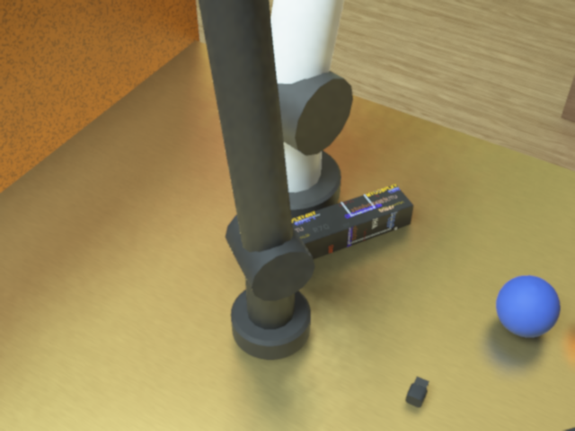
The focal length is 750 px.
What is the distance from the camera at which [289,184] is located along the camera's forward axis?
0.996 meters

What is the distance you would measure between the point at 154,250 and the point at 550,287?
1.603ft

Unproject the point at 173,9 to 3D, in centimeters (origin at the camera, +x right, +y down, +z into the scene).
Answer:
(-18.8, -34.1, 124.7)

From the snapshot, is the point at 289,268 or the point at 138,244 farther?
the point at 138,244

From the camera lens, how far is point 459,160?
3.626 feet

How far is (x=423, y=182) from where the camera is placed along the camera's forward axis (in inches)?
42.15

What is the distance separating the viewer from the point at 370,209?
0.979 metres

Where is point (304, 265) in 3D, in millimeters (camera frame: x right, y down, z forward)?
(17, 51, 770)

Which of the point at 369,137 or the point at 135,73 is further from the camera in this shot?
the point at 135,73

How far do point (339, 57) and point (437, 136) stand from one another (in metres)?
1.598

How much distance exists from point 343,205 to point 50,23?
466 mm

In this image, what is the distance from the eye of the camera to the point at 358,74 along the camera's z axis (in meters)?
2.599

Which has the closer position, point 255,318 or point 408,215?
point 255,318

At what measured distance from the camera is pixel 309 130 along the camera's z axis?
90.7 centimetres

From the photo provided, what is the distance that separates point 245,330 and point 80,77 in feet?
1.636

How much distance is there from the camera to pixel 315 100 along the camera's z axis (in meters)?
0.884

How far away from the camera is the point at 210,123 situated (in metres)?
1.167

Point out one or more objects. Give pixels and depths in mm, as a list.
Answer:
- plug (417,392): 809 mm
- box (354,221): 963 mm
- ball (527,306): 835 mm
